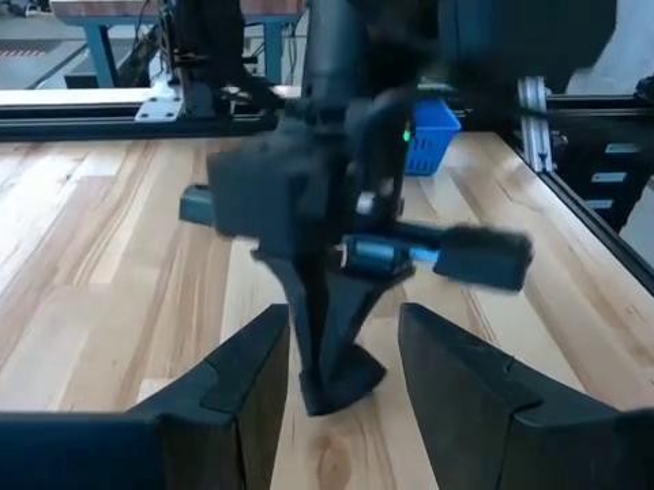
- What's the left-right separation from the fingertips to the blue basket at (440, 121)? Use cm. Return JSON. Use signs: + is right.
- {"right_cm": 12.5}
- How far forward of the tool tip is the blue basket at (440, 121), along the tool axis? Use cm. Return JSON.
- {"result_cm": 38.1}
